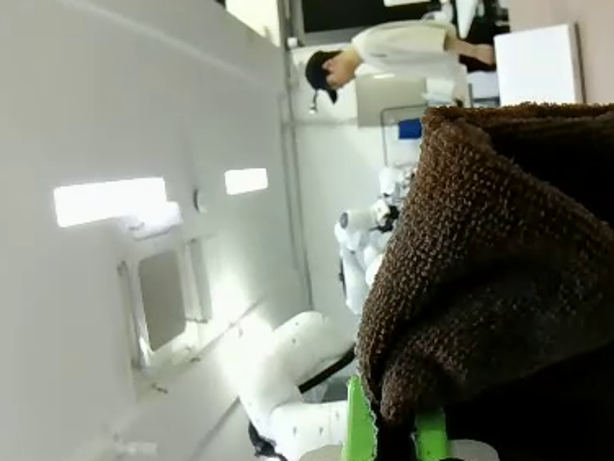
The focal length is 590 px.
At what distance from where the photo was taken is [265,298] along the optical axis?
4678 millimetres

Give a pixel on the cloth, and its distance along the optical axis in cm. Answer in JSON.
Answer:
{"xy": [538, 272], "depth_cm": 11.2}

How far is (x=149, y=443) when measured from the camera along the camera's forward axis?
2791 mm

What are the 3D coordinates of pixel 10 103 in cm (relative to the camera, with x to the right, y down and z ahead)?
(-117.0, -48.8, 211.4)

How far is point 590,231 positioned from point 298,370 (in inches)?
42.86

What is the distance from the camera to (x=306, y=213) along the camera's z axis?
229.91 inches

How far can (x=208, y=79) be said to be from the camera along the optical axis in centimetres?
401.4

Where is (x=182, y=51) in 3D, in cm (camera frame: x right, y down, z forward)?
(-81.4, -113.4, 365.6)

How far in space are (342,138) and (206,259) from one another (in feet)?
8.28

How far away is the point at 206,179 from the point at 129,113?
3.127ft

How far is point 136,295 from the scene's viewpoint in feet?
9.45

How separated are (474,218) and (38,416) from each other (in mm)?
2365

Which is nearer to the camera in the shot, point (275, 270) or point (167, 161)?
point (167, 161)

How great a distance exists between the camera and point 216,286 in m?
3.85

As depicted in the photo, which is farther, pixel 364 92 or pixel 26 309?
pixel 364 92

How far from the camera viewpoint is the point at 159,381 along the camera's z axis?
3.00 metres

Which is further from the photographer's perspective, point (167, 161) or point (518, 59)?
point (167, 161)

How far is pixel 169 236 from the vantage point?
10.799 ft
